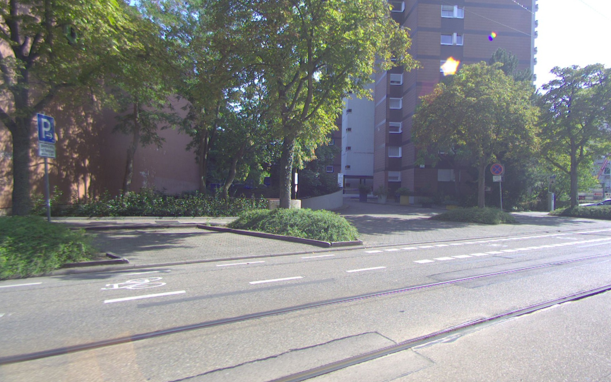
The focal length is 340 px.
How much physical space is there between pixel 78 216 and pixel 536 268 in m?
15.2

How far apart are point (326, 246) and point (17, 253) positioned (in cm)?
659

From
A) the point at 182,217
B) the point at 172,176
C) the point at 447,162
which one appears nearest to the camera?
the point at 182,217

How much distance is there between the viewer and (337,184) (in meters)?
31.4

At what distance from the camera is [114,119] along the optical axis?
21.1 m

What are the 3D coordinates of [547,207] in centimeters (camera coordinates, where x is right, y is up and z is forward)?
(1841, -120, 2528)

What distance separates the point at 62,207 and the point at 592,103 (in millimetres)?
31421

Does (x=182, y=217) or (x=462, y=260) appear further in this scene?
(x=182, y=217)

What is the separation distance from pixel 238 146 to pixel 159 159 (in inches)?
488

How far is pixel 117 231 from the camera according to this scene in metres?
10.5

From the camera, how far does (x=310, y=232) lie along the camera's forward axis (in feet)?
34.7

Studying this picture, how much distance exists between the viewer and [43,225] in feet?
23.3

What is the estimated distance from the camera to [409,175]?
117ft

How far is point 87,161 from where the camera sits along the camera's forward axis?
60.8ft

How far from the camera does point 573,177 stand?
30.7 meters

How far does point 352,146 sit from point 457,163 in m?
21.4

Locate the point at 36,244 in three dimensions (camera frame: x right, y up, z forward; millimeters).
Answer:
(-5054, -964, 6470)

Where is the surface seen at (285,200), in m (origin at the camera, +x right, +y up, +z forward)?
(-0.75, -0.36, 12.89)

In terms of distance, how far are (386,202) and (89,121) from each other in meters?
24.2

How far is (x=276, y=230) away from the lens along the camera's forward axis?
440 inches

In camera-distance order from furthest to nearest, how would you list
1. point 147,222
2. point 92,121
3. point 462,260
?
point 92,121 > point 147,222 > point 462,260

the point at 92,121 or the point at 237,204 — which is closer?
the point at 237,204
